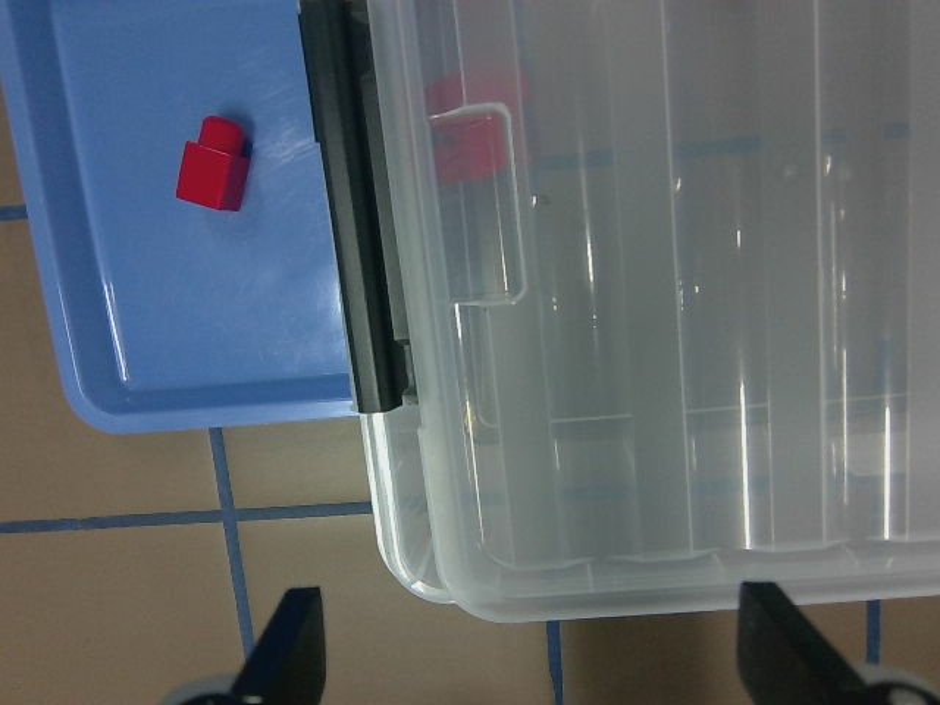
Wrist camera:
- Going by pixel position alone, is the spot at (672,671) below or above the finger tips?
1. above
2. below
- 2
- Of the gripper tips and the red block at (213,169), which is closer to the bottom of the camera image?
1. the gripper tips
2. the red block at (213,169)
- 1
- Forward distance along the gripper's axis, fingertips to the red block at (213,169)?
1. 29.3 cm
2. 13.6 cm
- 1
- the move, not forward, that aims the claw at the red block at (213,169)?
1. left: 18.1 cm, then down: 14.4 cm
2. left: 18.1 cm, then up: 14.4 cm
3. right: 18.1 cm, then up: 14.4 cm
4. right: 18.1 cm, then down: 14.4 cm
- 2
